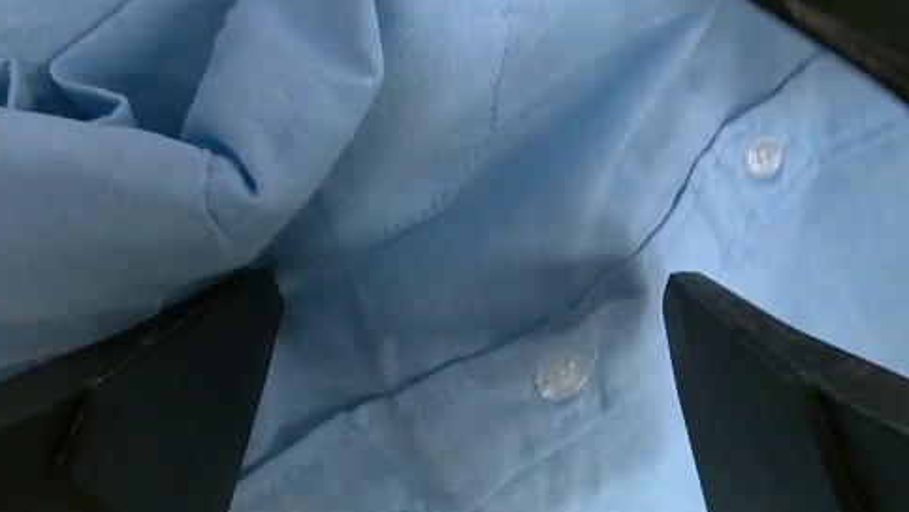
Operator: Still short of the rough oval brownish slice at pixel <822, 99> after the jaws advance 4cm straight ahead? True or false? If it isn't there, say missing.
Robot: missing
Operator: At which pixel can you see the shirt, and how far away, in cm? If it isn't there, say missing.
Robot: <454, 63>, 13.1cm
